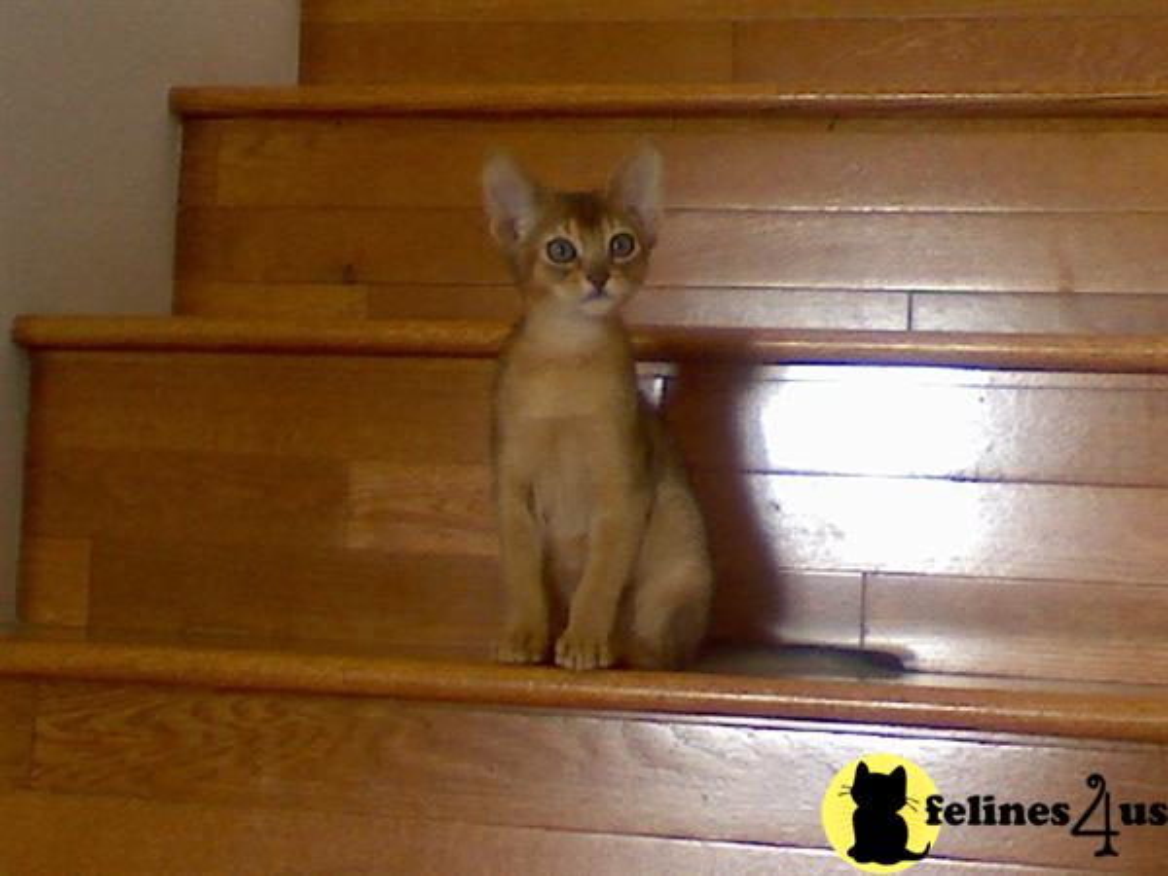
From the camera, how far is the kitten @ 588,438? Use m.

Somewhere near 1.20m.

